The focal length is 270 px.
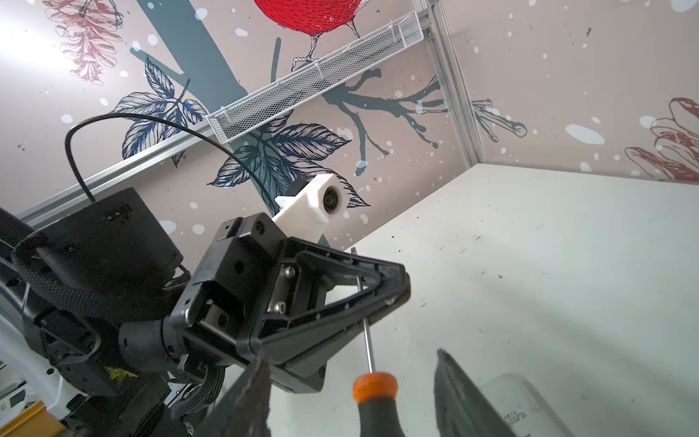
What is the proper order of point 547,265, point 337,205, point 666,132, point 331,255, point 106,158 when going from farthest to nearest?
1. point 106,158
2. point 666,132
3. point 547,265
4. point 337,205
5. point 331,255

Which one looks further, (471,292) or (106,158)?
(106,158)

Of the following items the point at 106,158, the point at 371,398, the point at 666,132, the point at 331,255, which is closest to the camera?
the point at 371,398

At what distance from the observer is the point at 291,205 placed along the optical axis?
0.688 feet

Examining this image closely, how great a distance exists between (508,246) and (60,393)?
0.56m

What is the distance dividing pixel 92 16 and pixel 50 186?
0.31 m

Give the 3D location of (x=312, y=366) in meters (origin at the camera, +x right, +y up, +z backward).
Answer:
(-0.020, -0.076, -0.152)

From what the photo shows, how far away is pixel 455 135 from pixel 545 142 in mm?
226

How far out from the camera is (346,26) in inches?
23.81

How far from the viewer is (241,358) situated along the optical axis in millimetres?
152

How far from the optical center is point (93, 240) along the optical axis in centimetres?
15.9

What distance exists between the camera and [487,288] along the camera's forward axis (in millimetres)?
365

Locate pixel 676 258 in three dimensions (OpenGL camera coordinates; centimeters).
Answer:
(34.2, -3.9, -28.1)

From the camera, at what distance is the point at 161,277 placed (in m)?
0.18

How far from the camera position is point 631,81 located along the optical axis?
1.266 feet

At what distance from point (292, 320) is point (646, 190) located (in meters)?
0.50

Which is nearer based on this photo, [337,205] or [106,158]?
[337,205]

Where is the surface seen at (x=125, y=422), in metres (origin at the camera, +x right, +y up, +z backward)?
(-0.245, -0.209, -0.308)

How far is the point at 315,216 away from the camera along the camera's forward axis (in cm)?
22.2

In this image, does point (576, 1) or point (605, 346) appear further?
point (576, 1)

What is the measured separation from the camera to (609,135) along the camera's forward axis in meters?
0.44

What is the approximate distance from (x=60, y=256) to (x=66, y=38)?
582 millimetres

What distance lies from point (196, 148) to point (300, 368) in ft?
1.86
